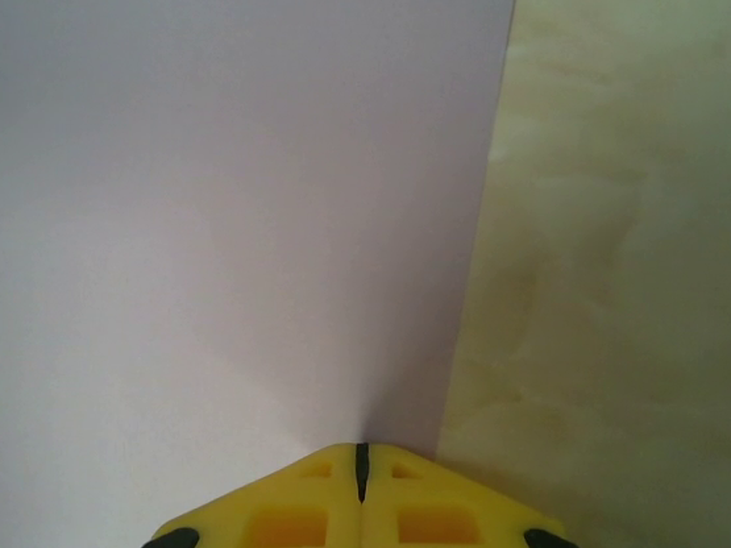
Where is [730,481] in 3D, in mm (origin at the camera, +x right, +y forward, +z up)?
(46, 65, -26)

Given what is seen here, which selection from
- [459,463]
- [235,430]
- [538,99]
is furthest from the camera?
[235,430]

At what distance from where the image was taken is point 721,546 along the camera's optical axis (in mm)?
67

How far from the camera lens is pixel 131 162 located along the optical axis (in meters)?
0.105

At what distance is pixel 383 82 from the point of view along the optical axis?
0.073 m

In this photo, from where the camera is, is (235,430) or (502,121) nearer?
(502,121)

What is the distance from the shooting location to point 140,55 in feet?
0.315

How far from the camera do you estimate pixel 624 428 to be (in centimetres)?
7.0

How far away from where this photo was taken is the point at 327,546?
60mm

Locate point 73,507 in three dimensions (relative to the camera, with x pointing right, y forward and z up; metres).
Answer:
(-0.095, 0.166, -0.076)

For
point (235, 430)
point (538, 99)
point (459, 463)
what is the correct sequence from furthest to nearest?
point (235, 430) → point (459, 463) → point (538, 99)

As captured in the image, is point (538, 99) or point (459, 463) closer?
point (538, 99)

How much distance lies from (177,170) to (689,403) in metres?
0.092

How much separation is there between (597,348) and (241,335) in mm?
65

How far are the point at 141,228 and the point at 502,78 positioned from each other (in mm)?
80

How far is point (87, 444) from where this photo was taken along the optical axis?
149 mm

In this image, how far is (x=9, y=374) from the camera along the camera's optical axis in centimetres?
16.2

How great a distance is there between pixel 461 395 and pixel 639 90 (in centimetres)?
4.8

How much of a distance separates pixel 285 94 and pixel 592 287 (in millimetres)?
54

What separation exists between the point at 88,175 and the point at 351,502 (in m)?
0.091

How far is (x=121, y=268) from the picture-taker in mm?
117

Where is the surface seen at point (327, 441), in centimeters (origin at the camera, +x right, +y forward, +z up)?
(-0.7, 9.9, -3.2)

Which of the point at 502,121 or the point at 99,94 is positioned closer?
the point at 502,121
